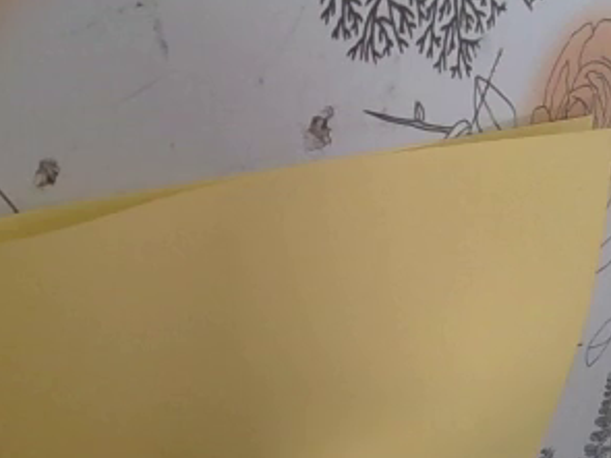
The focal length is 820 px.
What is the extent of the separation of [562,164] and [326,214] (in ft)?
0.140

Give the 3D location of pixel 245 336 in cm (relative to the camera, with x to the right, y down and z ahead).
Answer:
(-0.7, 1.3, 9.8)

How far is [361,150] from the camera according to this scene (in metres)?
0.095

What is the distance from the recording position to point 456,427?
0.133 meters

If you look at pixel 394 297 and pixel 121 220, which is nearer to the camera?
pixel 121 220

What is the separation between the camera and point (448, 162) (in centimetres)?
10.7

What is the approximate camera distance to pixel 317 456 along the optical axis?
114 millimetres

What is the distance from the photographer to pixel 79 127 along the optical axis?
0.071 meters

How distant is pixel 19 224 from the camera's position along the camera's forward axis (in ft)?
0.230

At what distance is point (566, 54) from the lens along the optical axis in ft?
0.377

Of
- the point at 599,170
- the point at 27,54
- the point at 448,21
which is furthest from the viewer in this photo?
the point at 599,170

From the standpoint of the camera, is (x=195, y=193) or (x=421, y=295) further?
(x=421, y=295)

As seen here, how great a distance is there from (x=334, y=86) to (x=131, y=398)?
0.041m

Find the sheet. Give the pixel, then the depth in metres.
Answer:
[268,301], 0.098 metres

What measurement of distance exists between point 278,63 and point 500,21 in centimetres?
3.5

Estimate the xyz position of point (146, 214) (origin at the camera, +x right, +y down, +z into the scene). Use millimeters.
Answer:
(-16, -1, 80)

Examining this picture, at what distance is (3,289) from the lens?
0.236 ft
